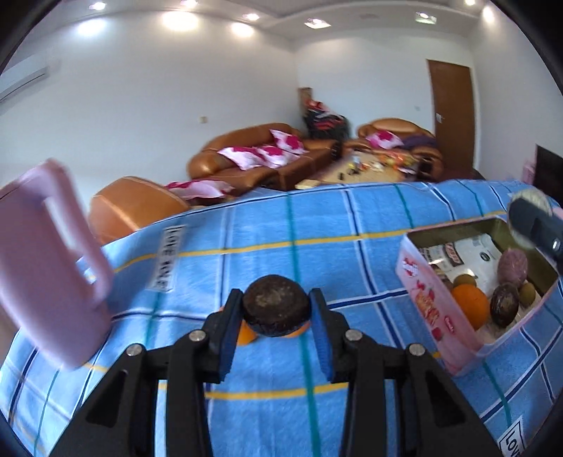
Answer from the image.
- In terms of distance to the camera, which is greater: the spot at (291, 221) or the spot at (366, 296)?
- the spot at (291, 221)
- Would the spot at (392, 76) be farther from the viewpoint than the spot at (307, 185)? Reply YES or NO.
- YES
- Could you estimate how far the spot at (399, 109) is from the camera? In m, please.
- around 2.85 metres
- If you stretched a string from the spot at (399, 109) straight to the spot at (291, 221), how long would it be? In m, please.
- around 4.13 metres
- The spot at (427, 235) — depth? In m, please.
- around 0.21 metres
